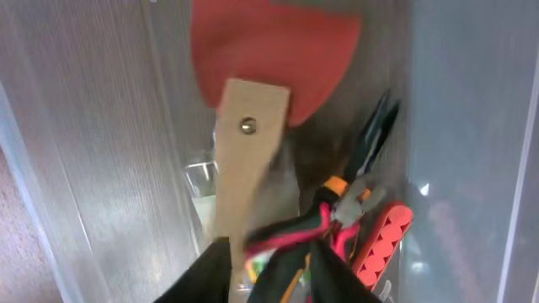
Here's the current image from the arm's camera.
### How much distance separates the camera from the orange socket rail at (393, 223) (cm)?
Roughly 18.8 centimetres.

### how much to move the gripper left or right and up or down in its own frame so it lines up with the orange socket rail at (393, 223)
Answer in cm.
8.7 centimetres to the right and 5.3 centimetres down.

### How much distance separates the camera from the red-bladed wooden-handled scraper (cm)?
Roughly 15.7 centimetres.

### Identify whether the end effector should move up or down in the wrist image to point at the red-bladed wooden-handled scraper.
Up.

